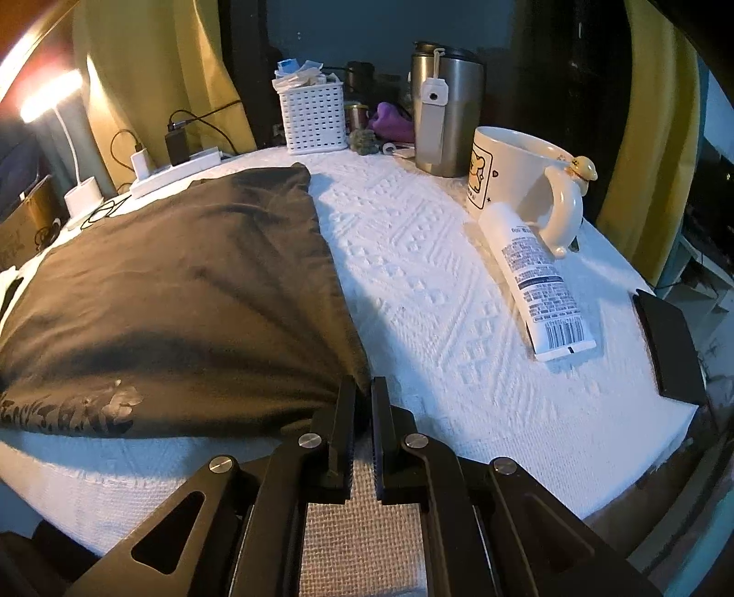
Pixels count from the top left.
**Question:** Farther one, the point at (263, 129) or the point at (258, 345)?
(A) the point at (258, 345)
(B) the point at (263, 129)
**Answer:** (B) the point at (263, 129)

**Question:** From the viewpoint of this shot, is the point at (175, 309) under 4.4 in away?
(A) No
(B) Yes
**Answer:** (A) No

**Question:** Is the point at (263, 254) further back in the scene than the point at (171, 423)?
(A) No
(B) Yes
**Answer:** (B) Yes

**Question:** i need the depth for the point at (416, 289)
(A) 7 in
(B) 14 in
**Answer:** (A) 7 in

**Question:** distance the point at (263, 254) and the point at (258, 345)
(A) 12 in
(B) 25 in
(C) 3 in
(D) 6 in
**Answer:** (C) 3 in

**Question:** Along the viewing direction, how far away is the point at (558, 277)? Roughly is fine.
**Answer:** 6 in

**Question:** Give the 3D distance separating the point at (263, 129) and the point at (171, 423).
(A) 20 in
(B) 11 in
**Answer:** (A) 20 in

